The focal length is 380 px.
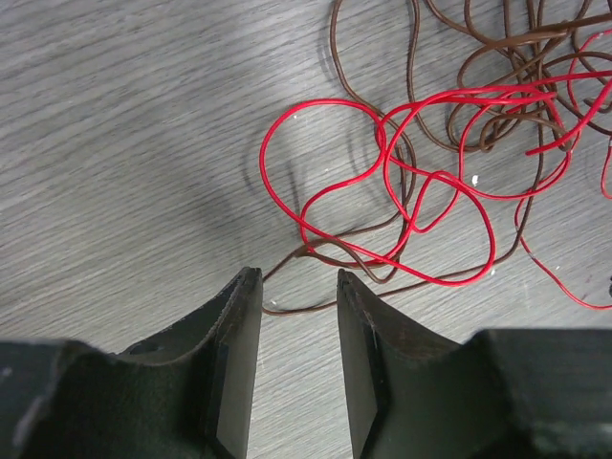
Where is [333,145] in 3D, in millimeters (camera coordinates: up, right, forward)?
(35, 11, 155)

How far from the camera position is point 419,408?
53mm

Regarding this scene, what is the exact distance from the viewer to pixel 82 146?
129 mm

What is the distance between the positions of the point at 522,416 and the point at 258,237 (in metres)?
0.137

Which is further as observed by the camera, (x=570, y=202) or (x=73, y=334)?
(x=570, y=202)

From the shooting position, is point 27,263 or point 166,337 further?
point 27,263

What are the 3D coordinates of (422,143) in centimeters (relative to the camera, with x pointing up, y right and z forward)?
(3.9, 5.1, 16.6)

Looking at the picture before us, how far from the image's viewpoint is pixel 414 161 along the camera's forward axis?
16.4cm

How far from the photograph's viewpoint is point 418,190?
0.176 meters

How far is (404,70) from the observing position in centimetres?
15.0

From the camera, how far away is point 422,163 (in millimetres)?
170

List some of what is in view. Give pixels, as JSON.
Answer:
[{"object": "brown wire", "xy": [297, 312]}]

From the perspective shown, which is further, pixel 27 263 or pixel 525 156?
pixel 525 156

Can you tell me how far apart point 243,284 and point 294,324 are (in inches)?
2.89

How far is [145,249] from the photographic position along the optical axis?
15.0 cm

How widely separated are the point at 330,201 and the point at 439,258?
0.073 metres

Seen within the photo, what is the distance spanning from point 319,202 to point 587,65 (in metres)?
0.140

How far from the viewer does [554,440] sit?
0.096ft
